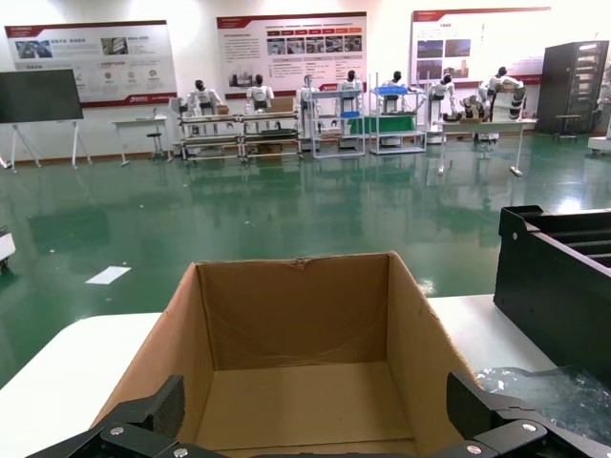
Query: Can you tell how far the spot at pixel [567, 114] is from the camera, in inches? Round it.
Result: That's 254 inches.
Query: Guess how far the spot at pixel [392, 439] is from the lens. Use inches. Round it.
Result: The spot at pixel [392, 439] sits about 15 inches away.
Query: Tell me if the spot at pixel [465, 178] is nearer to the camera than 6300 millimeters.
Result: Yes.
